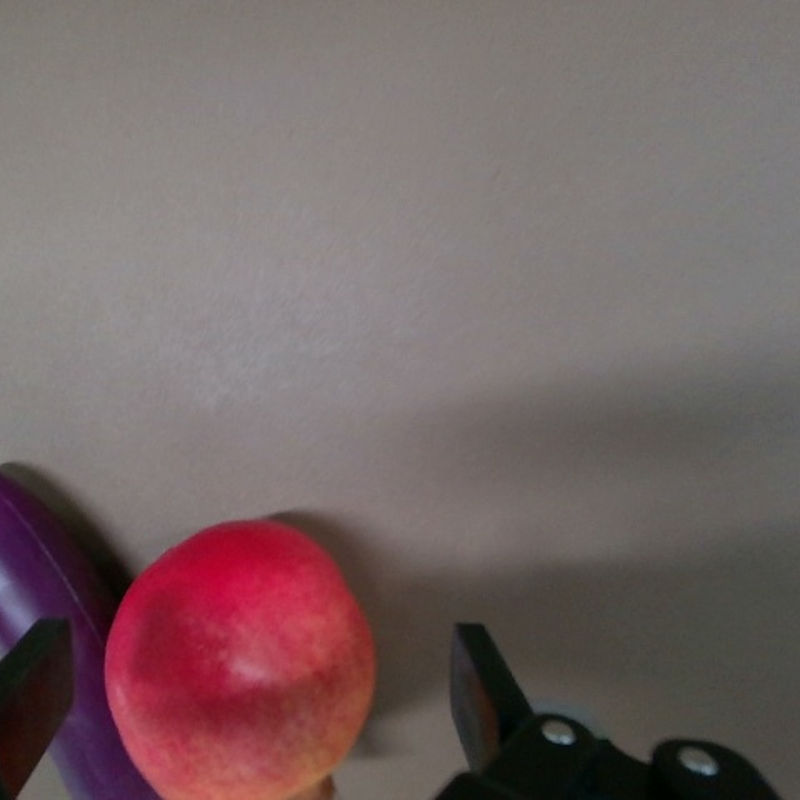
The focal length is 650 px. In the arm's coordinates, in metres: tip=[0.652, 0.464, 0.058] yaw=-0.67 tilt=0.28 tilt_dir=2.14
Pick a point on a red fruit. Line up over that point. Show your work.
Red fruit: at (240, 657)
Spot straight below the gripper: (266, 637)
Gap right in the picture ≈ -0.004 m
Gap up in the picture ≈ -0.003 m
Picture right, in the arm's axes = (cos(yaw), sin(yaw)) = (cos(-0.67), sin(-0.67)) = (0.784, -0.621)
Picture up, in the arm's axes = (-sin(yaw), cos(yaw)) = (0.621, 0.784)
Move = gap right × picture right + gap up × picture up = -0.004 × (0.784, -0.621) + (-0.003) × (0.621, 0.784) = (-0.005, 0.000) m
Goal = tip + move = (0.652, 0.464) + (-0.005, 0.000) = (0.647, 0.464) m
Distance to move = √((-0.005)² + 0.000²) = 0.005 m
Lined up to begin with (within 0.02 m)? 0.005 < 0.02, so yes
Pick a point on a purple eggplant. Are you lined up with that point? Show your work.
Purple eggplant: at (22, 570)
Spot straight below the gripper: (266, 637)
Gap right in the picture ≈ -0.095 m
Gap up in the picture ≈ 0.004 m
Picture right, in the arm's axes = (cos(yaw), sin(yaw)) = (cos(-0.67), sin(-0.67)) = (0.784, -0.621)
Picture up, in the arm's axes = (-sin(yaw), cos(yaw)) = (0.621, 0.784)
Move = gap right × picture right + gap up × picture up = -0.095 × (0.784, -0.621) + 0.004 × (0.621, 0.784) = (-0.072, 0.062) m
Goal = tip + move = (0.652, 0.464) + (-0.072, 0.062) = (0.580, 0.526) m
Distance to move = √((-0.072)² + 0.062²) = 0.095 m
Lined up (within 0.02 m)? 0.095 ≥ 0.02, so no
